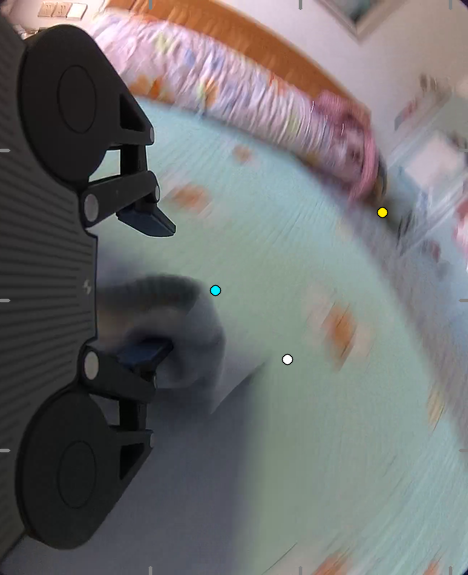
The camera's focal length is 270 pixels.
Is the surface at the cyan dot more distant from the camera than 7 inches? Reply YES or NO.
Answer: YES.
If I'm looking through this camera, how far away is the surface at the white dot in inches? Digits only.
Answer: 12.0
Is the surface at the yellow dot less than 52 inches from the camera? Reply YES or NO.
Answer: NO.
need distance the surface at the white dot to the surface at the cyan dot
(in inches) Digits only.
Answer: 4.7
